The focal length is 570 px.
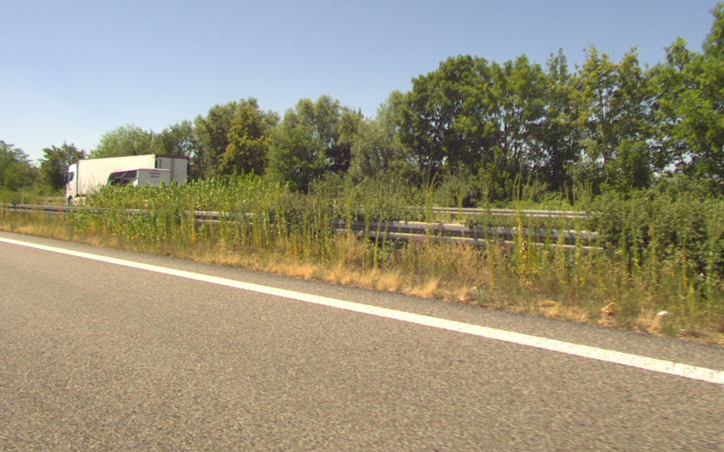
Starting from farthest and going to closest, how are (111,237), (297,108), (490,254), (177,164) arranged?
(297,108) → (177,164) → (111,237) → (490,254)

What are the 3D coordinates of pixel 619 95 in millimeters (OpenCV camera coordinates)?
(13479, -6646, 28795)

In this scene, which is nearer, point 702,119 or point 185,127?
point 702,119

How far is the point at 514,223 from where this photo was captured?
813cm

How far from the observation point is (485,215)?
895 centimetres

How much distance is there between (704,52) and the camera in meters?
27.9

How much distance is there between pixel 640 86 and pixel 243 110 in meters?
34.9

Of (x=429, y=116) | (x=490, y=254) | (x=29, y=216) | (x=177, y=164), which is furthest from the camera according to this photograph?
(x=177, y=164)

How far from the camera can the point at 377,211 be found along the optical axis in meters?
9.85

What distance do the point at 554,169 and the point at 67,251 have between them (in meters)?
27.0

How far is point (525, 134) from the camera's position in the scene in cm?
3381

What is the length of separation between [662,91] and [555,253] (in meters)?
25.5

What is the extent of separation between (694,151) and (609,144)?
183 inches

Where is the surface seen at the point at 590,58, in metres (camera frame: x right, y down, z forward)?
(12.22, -8.68, 29.26)

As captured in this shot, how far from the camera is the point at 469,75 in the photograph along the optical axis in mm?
34903

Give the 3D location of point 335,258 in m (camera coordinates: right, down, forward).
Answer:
(-0.47, 0.57, 10.33)

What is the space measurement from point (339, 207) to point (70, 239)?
361 inches

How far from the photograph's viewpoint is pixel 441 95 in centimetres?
3531

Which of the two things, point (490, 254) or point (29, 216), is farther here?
point (29, 216)

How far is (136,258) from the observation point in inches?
461

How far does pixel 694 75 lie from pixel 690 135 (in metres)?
3.37

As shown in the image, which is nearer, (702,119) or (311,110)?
(702,119)

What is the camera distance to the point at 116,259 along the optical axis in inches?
458
